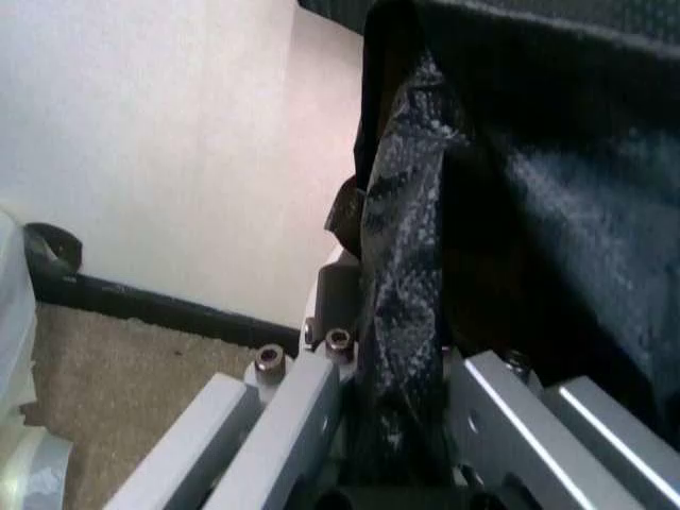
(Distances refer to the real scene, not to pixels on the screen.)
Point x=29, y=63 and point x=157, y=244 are 18.9 cm apart.
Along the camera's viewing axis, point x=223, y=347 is 55.1 cm out.
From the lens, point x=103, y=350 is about 48.0 cm away.
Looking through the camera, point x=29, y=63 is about 33.3 cm away.
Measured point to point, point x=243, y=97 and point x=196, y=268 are 20.9 cm apart.
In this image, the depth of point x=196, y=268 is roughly 48.2 cm.
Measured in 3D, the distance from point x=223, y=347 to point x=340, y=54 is 38.2 cm.
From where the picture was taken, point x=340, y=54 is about 34.1 cm away.
